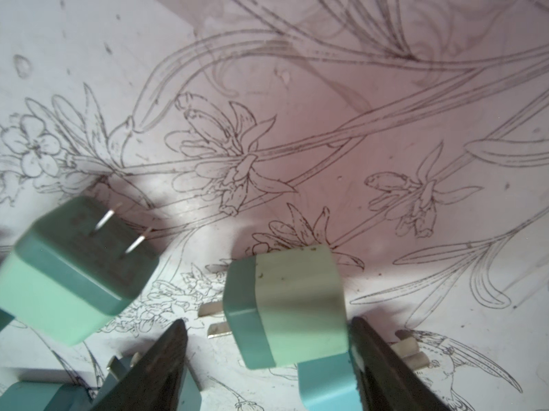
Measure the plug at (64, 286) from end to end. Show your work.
Real size ≈ 5.3 cm
Edge pixels: (38, 329), (113, 210)
Size in pixels = √((113 − 38)² + (329 − 210)²) = 141 px
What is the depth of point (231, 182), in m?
0.094
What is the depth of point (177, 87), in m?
0.080
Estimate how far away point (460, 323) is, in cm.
12.7
